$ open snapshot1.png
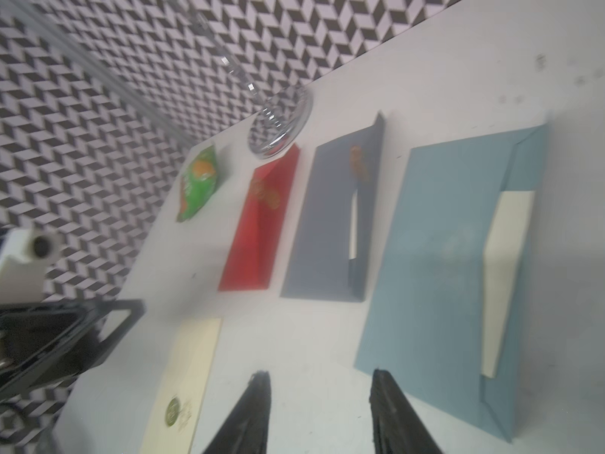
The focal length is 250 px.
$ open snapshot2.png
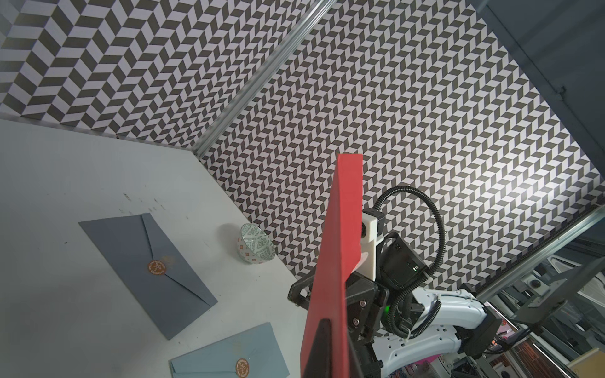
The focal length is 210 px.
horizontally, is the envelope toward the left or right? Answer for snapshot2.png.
left

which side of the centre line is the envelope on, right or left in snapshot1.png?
right

